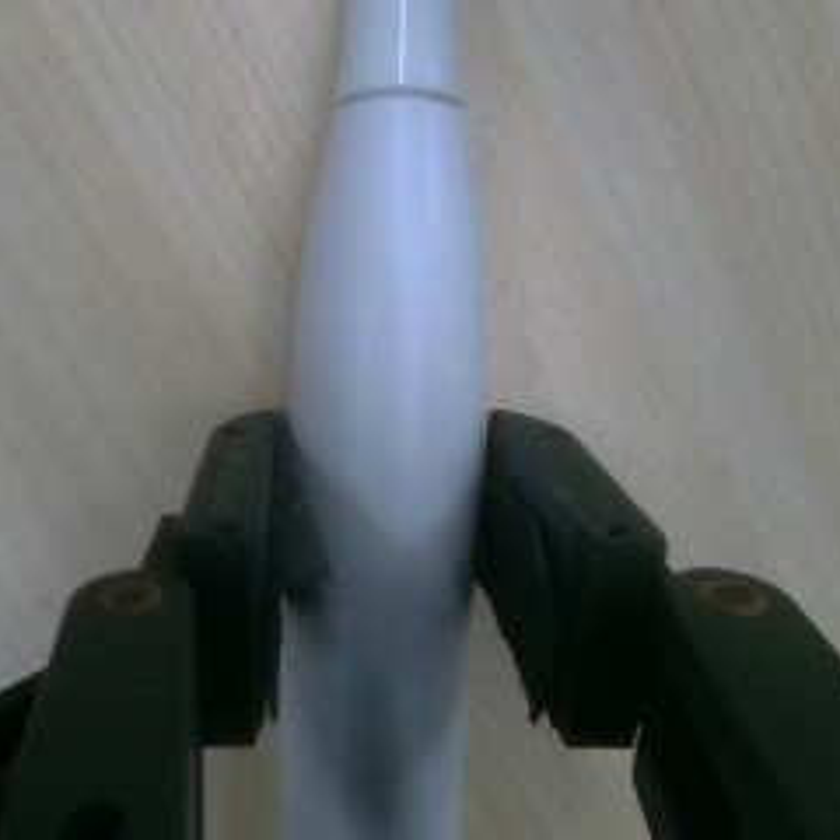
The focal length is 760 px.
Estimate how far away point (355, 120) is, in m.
0.08
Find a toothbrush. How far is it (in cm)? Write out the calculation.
Position in the image: (383, 393)
Edge pixels: (292, 417), (481, 422)
Span in pixels = sqrt((481 - 292)^2 + (422 - 417)^2) = 189 px
Physical span ≈ 2.1 cm
Distance = focal length * physical span / span in pixels = 760 * 2.1 / 189 = 8.4 cm
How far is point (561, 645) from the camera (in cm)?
7.4
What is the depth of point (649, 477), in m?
0.12
